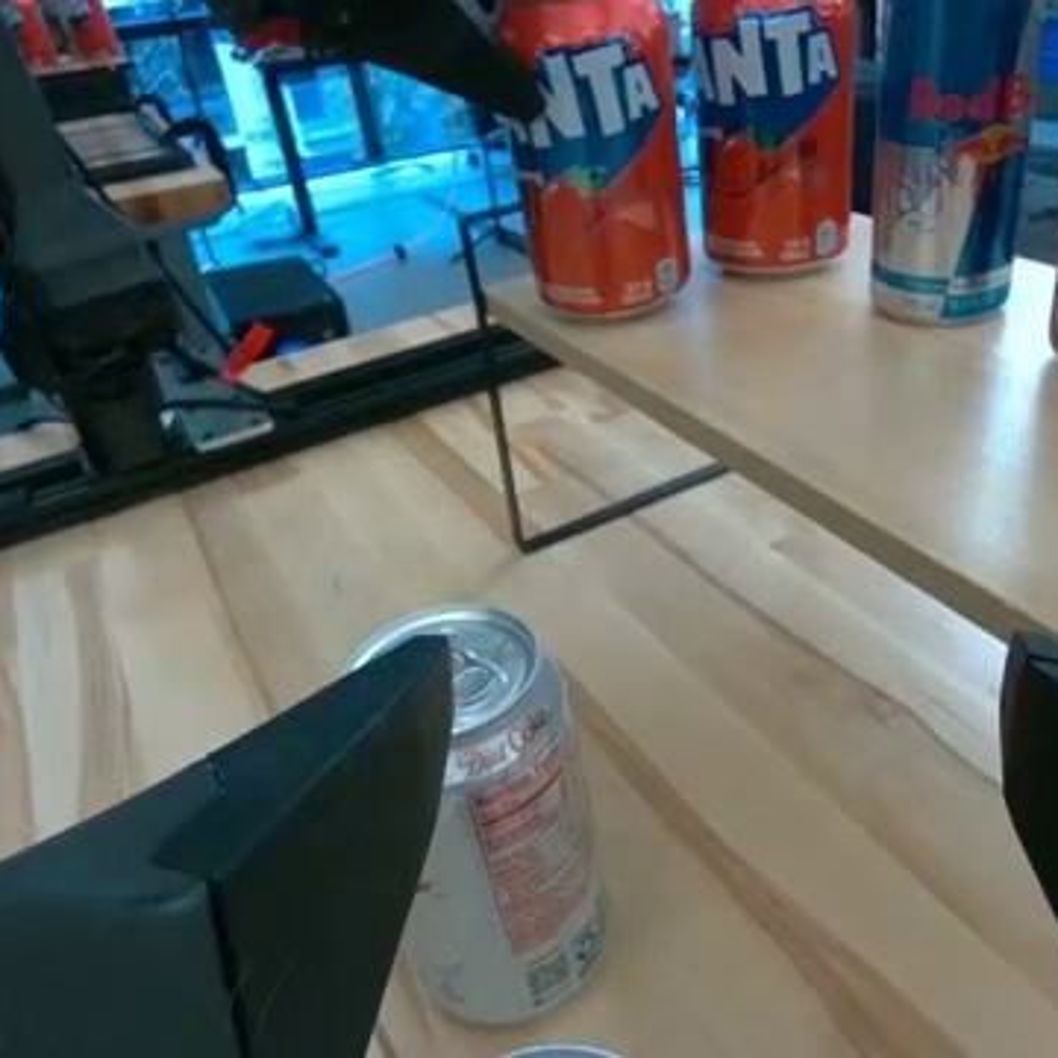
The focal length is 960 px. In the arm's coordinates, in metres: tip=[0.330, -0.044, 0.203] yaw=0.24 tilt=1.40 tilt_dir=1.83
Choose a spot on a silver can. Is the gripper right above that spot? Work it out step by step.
Silver can: at (495, 853)
Spot straight below the gripper: below the picture
Offset right in the picture: about -0.066 m
Offset up in the picture: about 0.089 m
Picture right, in the arm's axes = (cos(yaw), sin(yaw)) = (cos(0.24), sin(0.24)) = (0.971, 0.238)
Picture up, in the arm's axes = (-sin(yaw), cos(yaw)) = (-0.238, 0.971)
Move = offset right * picture right + offset up * picture up = -0.066 * (0.971, 0.238) + 0.089 * (-0.238, 0.971) = (-0.085, 0.071) m
Goal = tip + move = (0.330, -0.044) + (-0.085, 0.071) = (0.245, 0.027) m
Distance to move = sqrt((-0.085)^2 + 0.071^2) = 0.111 m
Lined up (within 0.02 m)? 0.111 >= 0.02, so no
